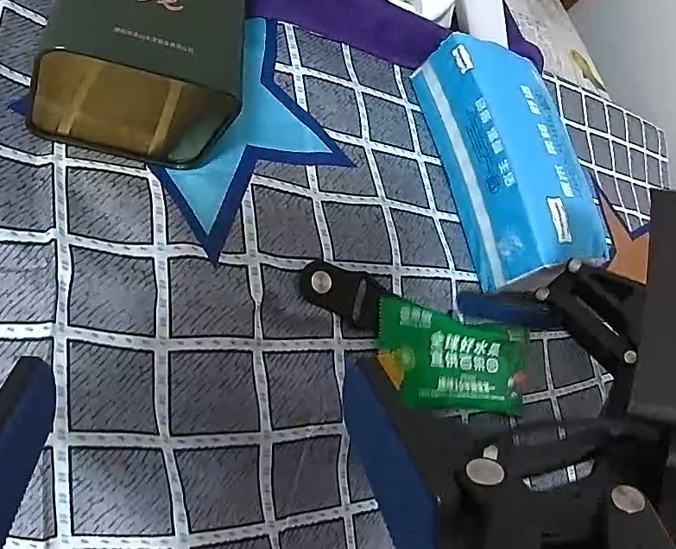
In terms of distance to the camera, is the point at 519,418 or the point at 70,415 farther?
the point at 519,418

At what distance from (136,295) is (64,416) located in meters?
0.057

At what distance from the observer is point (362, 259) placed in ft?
0.879

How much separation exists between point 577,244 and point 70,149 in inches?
10.73

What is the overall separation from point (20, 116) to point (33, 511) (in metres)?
0.161

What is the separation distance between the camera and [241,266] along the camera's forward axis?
0.745 ft

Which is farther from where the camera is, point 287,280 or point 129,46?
point 287,280

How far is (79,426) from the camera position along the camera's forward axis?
165 millimetres

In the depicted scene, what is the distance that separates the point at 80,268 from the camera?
7.25 inches

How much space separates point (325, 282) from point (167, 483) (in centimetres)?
11.3

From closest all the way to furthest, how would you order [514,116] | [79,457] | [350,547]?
[79,457] < [350,547] < [514,116]

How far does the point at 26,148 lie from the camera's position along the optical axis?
0.616ft

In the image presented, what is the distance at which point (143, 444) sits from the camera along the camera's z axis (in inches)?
7.05

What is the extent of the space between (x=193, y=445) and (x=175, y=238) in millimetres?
86

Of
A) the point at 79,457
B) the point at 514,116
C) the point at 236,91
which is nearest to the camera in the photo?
the point at 79,457

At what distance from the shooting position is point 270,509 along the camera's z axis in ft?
0.664

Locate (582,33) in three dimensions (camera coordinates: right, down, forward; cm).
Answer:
(43.7, -37.9, 76.3)

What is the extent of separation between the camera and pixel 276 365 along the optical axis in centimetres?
22.3

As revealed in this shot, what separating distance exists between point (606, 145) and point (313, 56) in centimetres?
36.0

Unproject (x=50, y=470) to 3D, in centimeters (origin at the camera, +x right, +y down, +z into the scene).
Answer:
(-9.5, 7.1, 15.5)

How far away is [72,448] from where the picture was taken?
161mm

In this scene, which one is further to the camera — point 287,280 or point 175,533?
point 287,280

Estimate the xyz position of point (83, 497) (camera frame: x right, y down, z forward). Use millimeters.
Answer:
(-84, 81, 159)
